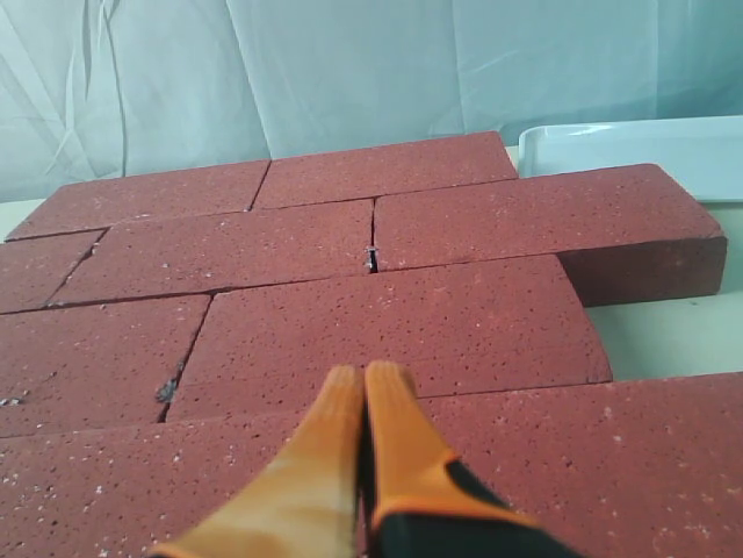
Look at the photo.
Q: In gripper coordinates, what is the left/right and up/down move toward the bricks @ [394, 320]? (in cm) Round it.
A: 2 to the right, 9 down
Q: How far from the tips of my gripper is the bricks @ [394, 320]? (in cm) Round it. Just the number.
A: 23
